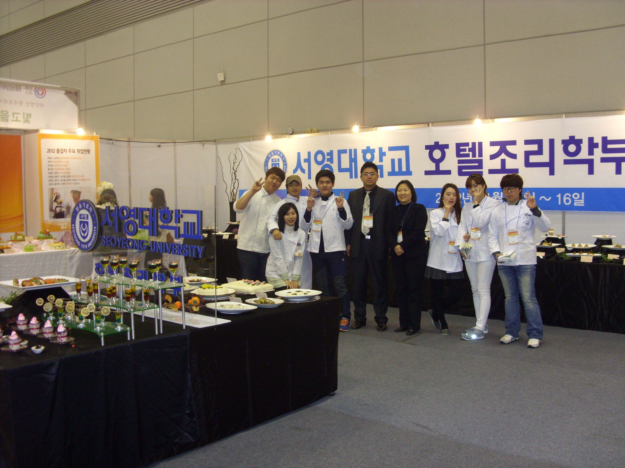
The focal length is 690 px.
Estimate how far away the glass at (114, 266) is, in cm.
424.0
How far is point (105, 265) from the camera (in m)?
4.162
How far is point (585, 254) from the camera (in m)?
7.350
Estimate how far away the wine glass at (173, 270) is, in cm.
400.0
